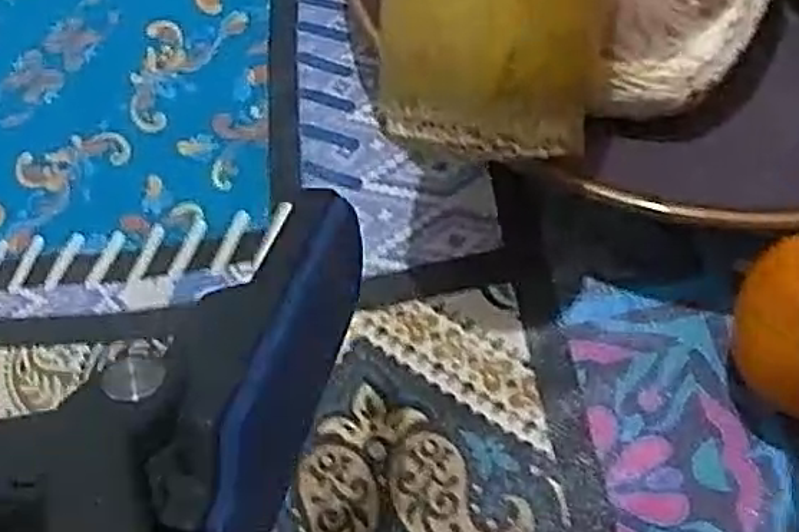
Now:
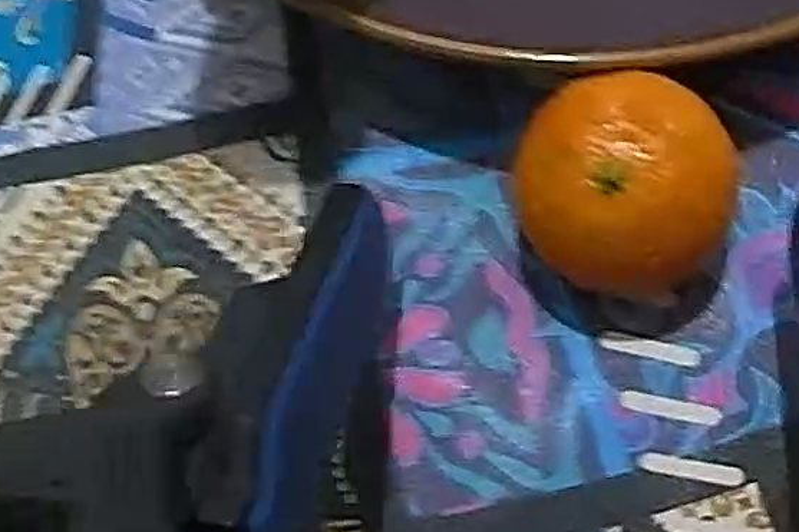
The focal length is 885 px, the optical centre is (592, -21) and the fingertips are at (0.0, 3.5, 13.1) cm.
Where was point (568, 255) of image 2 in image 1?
[790, 391]
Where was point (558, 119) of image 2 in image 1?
[770, 274]
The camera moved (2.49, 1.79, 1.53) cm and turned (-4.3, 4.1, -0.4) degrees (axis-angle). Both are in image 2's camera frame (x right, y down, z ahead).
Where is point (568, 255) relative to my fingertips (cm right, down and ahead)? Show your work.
Match in image 1: (790, 391)
Lens distortion: too large to triangulate
Estimated depth ≈ 11.9 cm
Right of the camera ≈ -0.3 cm
Down from the camera ≈ 3.9 cm
From the fingertips = (right, down, depth) − fingertips = (-0.3, 3.9, 11.9) − (0.0, 3.5, 13.1) = (-0.3, 0.4, -1.2) cm
Between the fingers? yes
